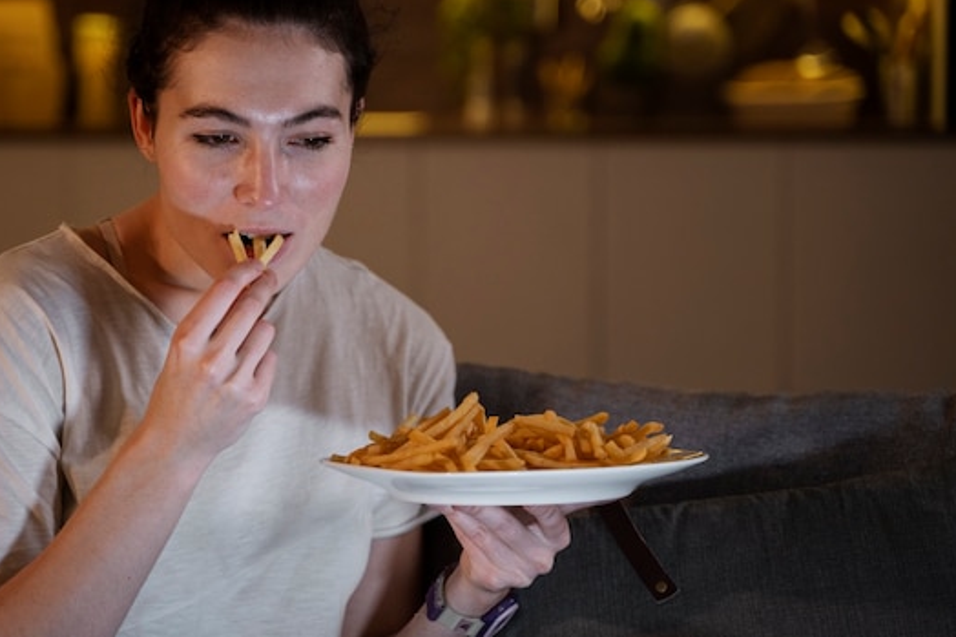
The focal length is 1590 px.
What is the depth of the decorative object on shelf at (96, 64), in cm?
540.6
